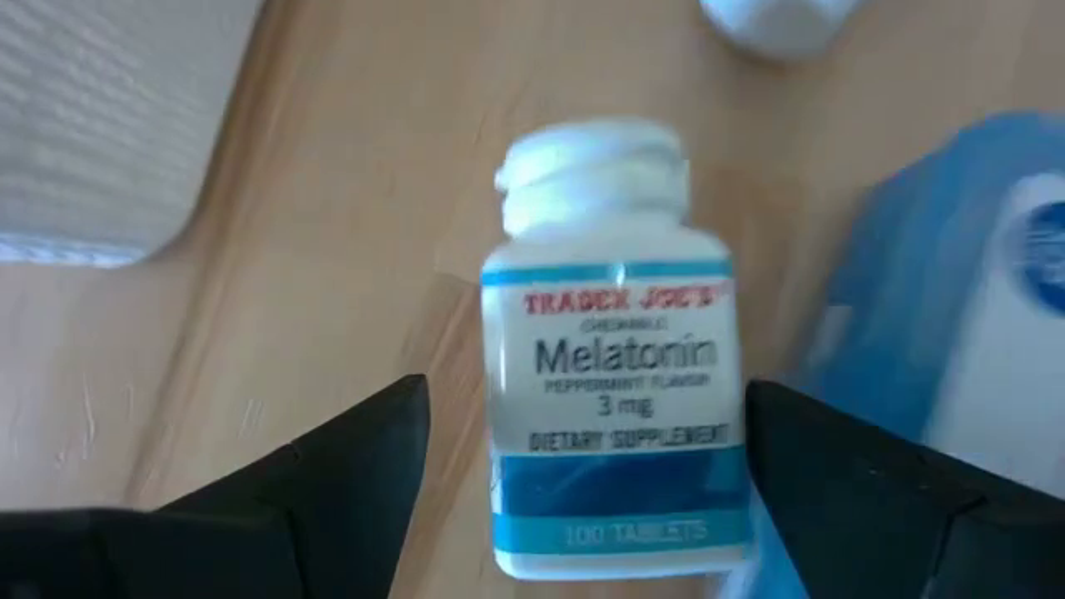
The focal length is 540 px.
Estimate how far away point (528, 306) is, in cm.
9.8
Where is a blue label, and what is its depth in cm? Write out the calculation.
Pixel: (716, 526)
Opposite edges: (495, 535), (751, 528)
Size in the image = √((751 − 495)² + (535 − 528)²) = 256 px
Actual size ≈ 4.6 cm
Depth = focal length × actual size / size in the image = 540 × 4.6 / 256 = 9.7 cm
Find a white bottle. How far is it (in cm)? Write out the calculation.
Pixel: (619, 465)
Opposite edges: (486, 354), (737, 343)
Size in the image = √((737 − 486)² + (354 − 343)²) = 251 px
Actual size ≈ 4.6 cm
Depth = focal length × actual size / size in the image = 540 × 4.6 / 251 = 9.9 cm
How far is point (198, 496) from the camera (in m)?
0.06
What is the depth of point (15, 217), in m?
0.09
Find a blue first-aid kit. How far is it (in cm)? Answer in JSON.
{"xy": [937, 351], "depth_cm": 9.3}
